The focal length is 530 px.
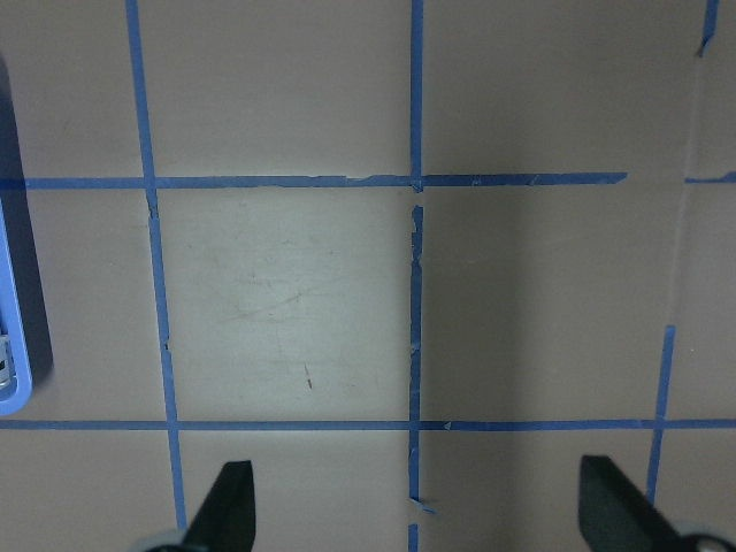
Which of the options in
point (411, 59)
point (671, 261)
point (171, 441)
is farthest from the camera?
point (171, 441)

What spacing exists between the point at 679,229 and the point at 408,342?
265 mm

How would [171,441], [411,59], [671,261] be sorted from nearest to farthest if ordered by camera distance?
[411,59]
[671,261]
[171,441]

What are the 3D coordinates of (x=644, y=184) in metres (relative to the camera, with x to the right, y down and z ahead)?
(0.242, -0.083, 0.473)

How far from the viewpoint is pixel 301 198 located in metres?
0.481

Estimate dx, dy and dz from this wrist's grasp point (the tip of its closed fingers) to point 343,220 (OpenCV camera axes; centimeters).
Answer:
(-3.8, -11.0, 32.5)

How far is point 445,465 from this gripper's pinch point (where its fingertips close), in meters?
0.404

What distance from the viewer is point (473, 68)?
17.88 inches

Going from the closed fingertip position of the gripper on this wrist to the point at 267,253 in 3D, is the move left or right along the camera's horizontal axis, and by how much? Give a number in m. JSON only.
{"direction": "left", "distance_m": 0.108}

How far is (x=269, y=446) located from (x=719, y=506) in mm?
463

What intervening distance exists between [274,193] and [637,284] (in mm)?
344

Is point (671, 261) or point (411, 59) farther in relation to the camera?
point (671, 261)

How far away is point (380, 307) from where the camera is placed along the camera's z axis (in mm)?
503

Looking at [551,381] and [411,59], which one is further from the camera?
[551,381]

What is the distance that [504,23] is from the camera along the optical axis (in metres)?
0.446

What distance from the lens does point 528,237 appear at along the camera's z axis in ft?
1.592

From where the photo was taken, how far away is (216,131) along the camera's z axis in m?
0.470

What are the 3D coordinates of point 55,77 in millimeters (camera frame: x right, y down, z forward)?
(-274, -175, 462)

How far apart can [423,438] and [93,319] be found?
1.117 feet

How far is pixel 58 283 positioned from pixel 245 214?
0.193 metres

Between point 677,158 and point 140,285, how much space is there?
19.68 inches

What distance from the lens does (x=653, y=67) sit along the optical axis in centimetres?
45.1

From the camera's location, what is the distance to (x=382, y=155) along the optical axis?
1.547 ft

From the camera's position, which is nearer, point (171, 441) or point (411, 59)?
point (411, 59)

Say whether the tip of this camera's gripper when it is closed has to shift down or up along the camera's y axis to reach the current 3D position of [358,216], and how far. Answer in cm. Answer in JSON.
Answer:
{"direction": "up", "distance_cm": 11.3}

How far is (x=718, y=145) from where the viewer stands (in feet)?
1.523

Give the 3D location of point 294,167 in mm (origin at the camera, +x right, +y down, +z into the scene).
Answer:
(-68, -99, 475)
